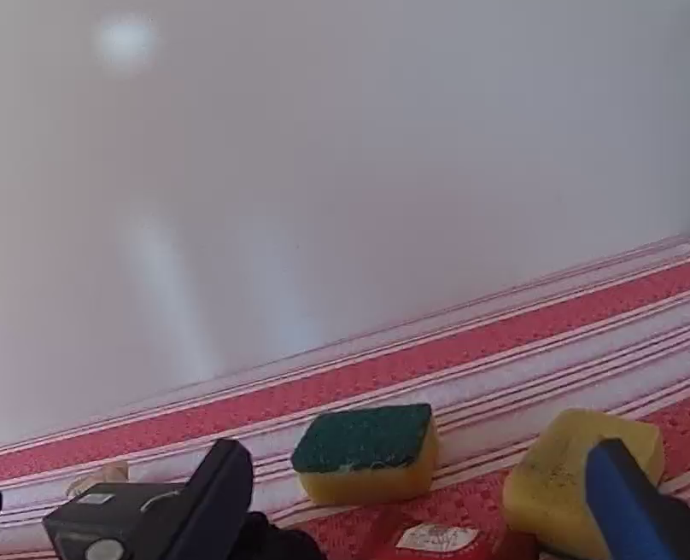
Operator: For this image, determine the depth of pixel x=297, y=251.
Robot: 43.2 centimeters
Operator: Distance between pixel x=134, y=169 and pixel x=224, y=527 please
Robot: 37.2 centimeters
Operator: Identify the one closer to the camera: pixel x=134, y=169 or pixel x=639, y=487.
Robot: Pixel x=639, y=487
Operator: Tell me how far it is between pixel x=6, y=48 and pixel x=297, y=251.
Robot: 32.2 centimeters
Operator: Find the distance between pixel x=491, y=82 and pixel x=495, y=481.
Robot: 32.0 centimeters
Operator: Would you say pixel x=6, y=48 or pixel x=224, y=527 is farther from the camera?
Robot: Pixel x=6, y=48
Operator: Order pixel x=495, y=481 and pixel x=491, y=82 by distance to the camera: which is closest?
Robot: Pixel x=495, y=481
